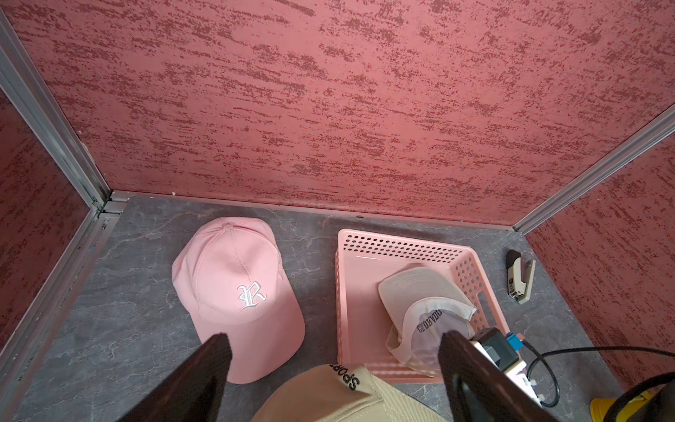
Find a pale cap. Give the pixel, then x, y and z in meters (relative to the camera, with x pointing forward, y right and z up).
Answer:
(424, 304), at (0.506, 0.191, -0.189)

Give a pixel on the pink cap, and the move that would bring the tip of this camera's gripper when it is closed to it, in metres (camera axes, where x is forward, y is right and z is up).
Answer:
(236, 285), offset (0.268, -0.150, -0.058)

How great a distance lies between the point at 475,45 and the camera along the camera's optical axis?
1.253ft

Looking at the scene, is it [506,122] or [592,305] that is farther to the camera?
[592,305]

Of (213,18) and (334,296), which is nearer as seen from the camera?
(213,18)

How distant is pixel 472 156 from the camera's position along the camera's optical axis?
0.57 metres

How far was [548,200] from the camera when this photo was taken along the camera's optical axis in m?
0.74

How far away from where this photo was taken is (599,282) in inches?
24.96

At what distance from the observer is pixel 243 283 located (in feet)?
1.20

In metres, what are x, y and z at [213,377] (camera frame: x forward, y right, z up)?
(0.084, -0.043, -0.055)

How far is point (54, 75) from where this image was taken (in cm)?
35.3

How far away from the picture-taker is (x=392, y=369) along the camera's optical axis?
17.31 inches

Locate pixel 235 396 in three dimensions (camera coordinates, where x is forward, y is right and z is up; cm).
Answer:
(35.8, -15.1, -26.5)

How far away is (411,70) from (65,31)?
1.630 feet

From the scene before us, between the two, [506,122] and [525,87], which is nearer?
[525,87]

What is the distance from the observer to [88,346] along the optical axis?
347mm

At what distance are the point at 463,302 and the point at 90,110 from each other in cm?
77.0

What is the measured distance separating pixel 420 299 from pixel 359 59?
45.2 cm

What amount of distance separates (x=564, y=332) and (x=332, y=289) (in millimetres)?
611
